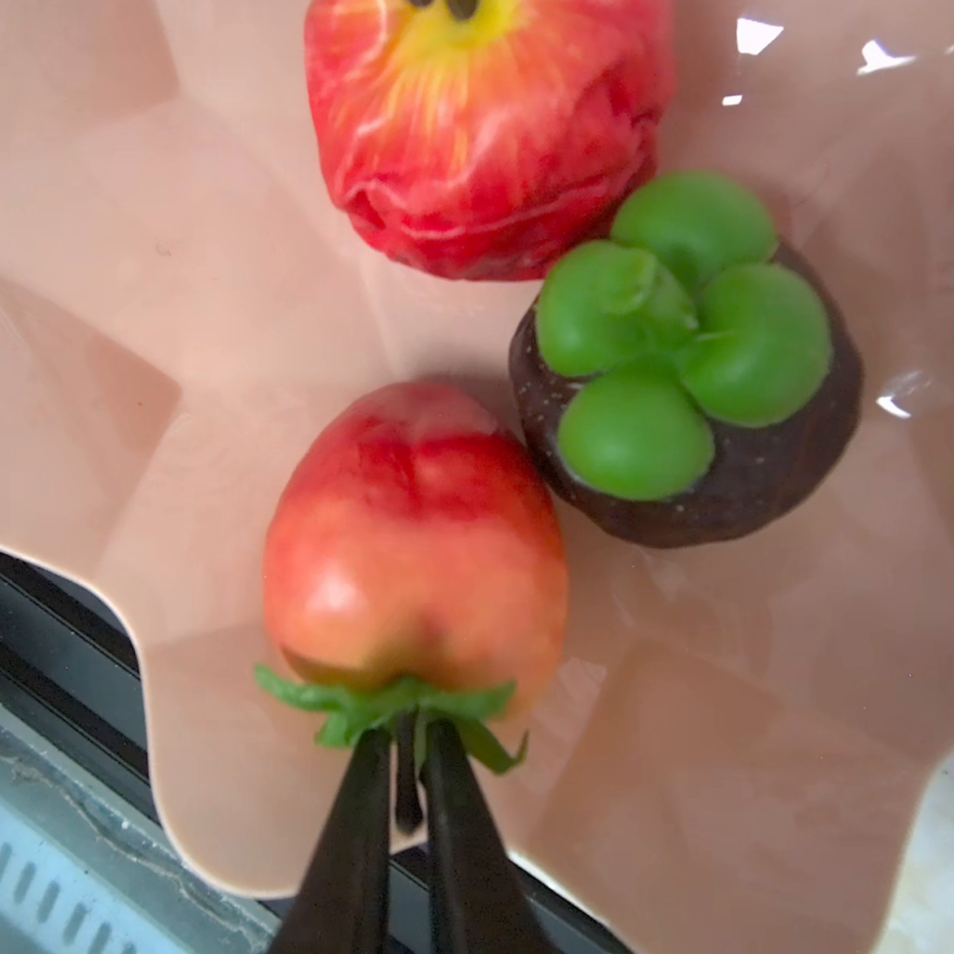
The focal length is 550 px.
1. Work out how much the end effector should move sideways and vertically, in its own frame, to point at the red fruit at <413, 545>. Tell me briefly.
Move 0.3 centimeters right and 3.4 centimeters up.
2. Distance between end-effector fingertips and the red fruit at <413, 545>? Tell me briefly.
About 3.5 centimeters.
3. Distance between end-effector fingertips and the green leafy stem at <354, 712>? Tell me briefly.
About 1.4 centimeters.
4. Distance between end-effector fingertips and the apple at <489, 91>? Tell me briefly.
About 10.0 centimeters.
